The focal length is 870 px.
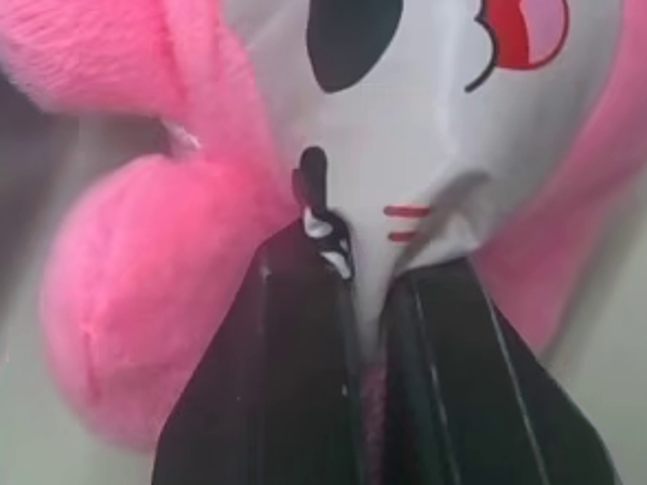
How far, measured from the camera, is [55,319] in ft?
0.328

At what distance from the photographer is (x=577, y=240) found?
106 mm

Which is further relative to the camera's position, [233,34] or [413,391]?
[233,34]

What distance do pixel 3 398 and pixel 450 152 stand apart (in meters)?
0.072

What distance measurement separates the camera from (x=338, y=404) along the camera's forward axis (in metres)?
0.067

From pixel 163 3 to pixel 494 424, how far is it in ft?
0.218

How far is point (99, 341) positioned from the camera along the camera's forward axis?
0.316ft

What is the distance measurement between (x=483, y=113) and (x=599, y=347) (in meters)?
0.043

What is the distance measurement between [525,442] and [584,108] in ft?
0.139

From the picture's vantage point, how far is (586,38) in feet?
0.298

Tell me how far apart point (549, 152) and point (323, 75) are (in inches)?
0.99

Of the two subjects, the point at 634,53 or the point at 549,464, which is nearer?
the point at 549,464

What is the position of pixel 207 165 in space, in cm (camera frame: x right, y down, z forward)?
(-1.4, -0.9, 10.4)

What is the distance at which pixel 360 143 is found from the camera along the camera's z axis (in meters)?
0.087

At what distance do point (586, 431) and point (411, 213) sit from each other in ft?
0.083

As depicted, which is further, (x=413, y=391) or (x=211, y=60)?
(x=211, y=60)

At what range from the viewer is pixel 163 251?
97 mm

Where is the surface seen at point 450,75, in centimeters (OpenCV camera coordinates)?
(1.2, -1.6, 8.4)

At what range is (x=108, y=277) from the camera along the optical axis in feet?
0.317

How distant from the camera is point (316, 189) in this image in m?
0.089

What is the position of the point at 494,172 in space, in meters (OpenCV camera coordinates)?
(0.017, -0.007, 0.086)
